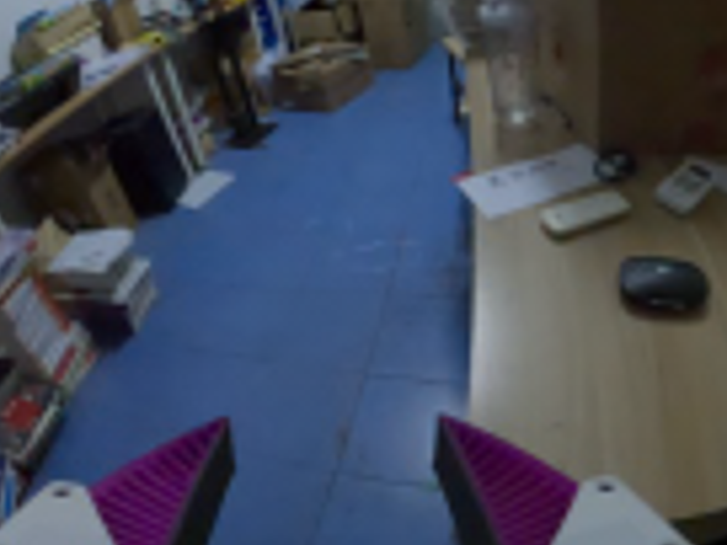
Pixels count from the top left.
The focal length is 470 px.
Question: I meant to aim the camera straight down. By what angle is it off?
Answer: 48 degrees

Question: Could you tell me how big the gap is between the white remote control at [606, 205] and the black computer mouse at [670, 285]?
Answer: 3.2 in

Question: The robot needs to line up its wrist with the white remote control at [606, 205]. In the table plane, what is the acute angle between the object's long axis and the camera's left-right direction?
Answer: 14 degrees

